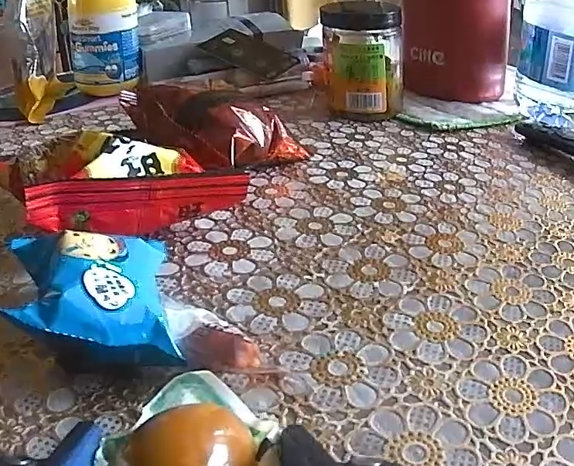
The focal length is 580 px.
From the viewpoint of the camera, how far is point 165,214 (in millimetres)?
263

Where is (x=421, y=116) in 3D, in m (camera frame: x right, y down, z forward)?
(0.104, -0.090, 0.429)

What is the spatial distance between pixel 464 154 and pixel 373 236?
0.450 ft

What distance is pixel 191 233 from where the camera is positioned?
28.4 cm

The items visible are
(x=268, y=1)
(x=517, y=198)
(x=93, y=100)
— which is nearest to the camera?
(x=517, y=198)

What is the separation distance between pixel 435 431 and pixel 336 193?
171 mm

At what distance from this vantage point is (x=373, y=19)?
39.1 centimetres

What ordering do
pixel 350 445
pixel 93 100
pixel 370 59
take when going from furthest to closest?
pixel 93 100
pixel 370 59
pixel 350 445

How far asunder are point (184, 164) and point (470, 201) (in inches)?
6.40

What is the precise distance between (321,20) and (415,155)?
0.407ft

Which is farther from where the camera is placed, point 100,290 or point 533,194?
point 533,194

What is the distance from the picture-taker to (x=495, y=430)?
17.8 cm

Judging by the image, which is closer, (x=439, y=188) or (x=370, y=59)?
(x=439, y=188)

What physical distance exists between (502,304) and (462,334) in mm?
30

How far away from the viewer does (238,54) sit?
50.1 centimetres

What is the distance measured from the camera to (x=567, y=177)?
35.6 centimetres

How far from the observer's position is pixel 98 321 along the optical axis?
17.9 centimetres

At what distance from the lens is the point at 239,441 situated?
0.120m

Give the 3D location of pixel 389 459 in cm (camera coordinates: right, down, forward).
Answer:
(3.4, 6.9, 16.8)

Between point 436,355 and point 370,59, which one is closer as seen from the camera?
point 436,355

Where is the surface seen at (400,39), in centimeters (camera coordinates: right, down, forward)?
(8.7, -14.4, 40.6)

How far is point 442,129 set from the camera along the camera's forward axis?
0.416 metres

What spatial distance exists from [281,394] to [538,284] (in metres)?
0.140
